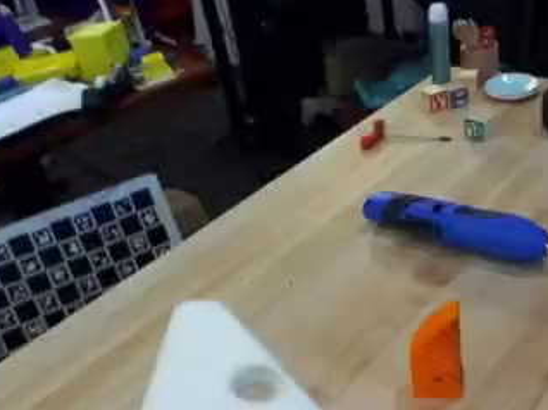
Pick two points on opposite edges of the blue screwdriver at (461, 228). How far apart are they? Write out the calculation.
Physical size ≈ 4.8 cm
Edges: (456, 250), (467, 205)
Apparent size = √((467 - 456)² + (250 - 205)²) = 46 px
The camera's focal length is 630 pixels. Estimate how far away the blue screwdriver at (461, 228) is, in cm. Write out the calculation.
Distance from the camera = focal length · physical size / apparent size = 630 · 4.8 / 46 = 65.7 cm
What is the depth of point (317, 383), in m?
0.537
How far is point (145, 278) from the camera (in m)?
0.705
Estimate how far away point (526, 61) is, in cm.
170.1
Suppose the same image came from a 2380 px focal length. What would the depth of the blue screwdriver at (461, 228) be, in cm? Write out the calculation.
Distance from the camera = focal length · physical size / apparent size = 2380 · 4.8 / 46 = 248.3 cm
